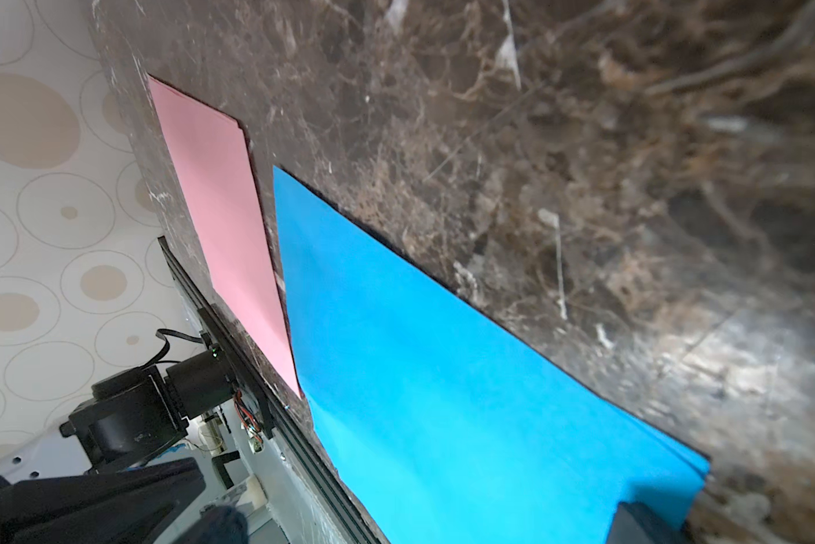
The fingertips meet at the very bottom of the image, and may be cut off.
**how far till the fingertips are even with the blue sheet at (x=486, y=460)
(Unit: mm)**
34 mm.

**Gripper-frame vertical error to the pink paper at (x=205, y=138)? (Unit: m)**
Up by 0.065 m.

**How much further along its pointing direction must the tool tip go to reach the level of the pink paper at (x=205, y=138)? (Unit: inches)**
7.8 in.

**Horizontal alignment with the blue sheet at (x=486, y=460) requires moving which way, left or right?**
Right.

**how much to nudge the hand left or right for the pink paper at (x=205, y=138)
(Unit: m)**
Left by 0.143 m.

